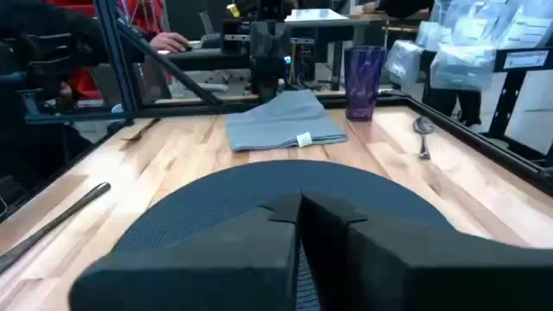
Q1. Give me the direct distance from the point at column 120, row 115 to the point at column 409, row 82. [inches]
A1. 53 in.

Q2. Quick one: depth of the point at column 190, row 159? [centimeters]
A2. 51 cm.

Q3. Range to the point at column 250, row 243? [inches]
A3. 2 in.

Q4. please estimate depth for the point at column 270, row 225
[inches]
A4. 3 in.

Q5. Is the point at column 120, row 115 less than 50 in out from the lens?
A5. Yes.

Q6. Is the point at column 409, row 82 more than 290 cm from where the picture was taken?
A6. No.

